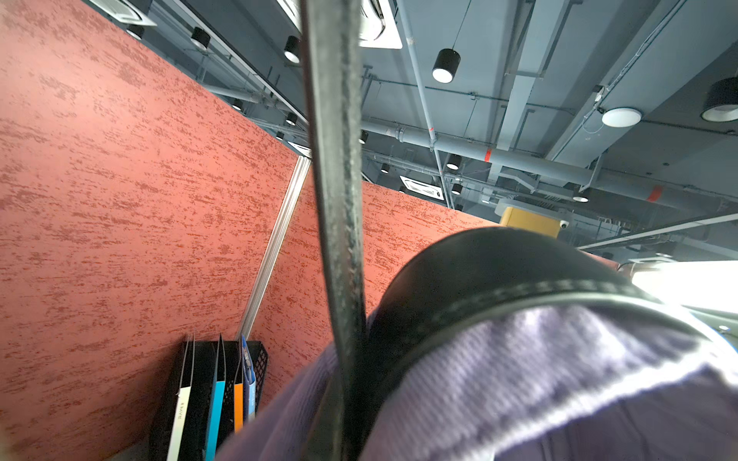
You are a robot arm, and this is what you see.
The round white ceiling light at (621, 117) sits 202.2 cm from the camera.
